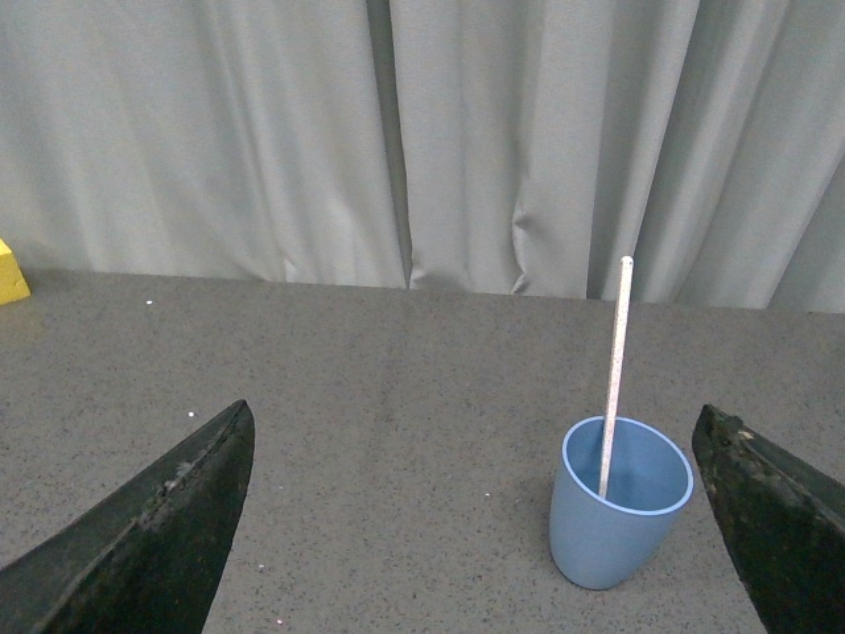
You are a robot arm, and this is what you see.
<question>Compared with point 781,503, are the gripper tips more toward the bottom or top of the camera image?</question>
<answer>top</answer>
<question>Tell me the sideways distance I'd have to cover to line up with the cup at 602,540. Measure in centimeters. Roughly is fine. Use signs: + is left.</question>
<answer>-10</answer>
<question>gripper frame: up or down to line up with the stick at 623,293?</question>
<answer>down</answer>
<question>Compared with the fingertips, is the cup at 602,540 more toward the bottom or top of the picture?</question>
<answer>bottom</answer>
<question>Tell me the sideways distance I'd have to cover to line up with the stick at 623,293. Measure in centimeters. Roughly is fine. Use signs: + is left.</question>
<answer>-11</answer>
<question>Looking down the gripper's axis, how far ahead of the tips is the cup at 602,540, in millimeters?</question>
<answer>131</answer>
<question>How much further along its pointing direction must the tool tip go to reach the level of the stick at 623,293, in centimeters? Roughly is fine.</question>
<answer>20</answer>
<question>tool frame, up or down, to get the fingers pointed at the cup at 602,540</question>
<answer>down</answer>
